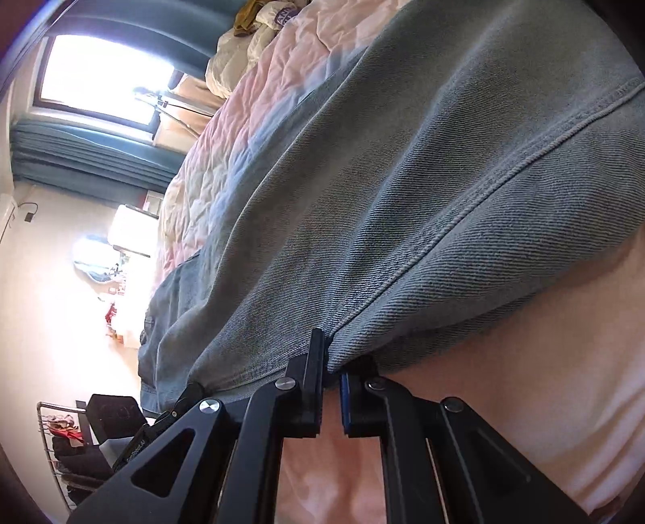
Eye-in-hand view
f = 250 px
What depth does the camera see the spot at pixel (189,330) at (centimetres)? A rough figure will do. Return JSON.
Answer: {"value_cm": 21}
Tell me the distance between the camera and the spot at pixel (273,346). Measure in centimetres. A rough figure will do. Return JSON.
Answer: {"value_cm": 15}
Using depth, how far is the spot at pixel (360,190) from the spot at pixel (419,100) (centimetres)? A rough figure will do. Return JSON.
Answer: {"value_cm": 7}
Could you work out the distance between the spot at pixel (273,346) and the spot at pixel (336,450) (centimetres)? A rough figure will do. Return JSON.
Answer: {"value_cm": 8}
Next, the distance between the spot at pixel (388,62) and the spot at pixel (189,330). Measure in centimetres. A rough figure will do. Return JSON.
Answer: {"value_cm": 28}
Depth reading at the spot at pixel (336,450) (centimetres)? A rough figure will do. Return JSON.
Answer: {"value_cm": 13}
